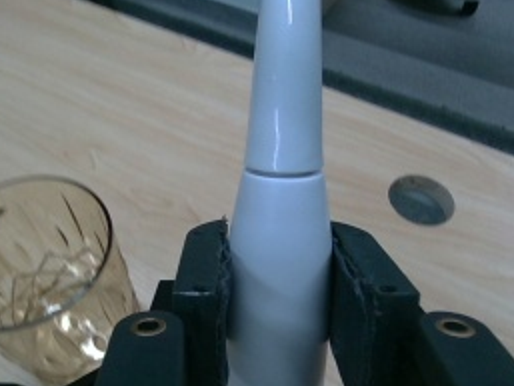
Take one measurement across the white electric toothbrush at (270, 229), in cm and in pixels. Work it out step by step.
Actual size ≈ 2.0 cm
Opposite edges: (230, 228), (328, 231)
Apparent size = sqrt((328 - 230)^2 + (231 - 228)^2) = 98 px
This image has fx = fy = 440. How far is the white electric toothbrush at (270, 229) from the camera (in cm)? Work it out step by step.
Distance = focal length * actual size / apparent size = 440 * 2.0 / 98 = 9.0 cm
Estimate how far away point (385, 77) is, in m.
1.367
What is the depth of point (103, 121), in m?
0.374
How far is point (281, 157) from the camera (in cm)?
8.3
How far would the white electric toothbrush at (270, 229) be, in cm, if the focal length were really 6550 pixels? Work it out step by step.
Distance = focal length * actual size / apparent size = 6550 * 2.0 / 98 = 133.7 cm
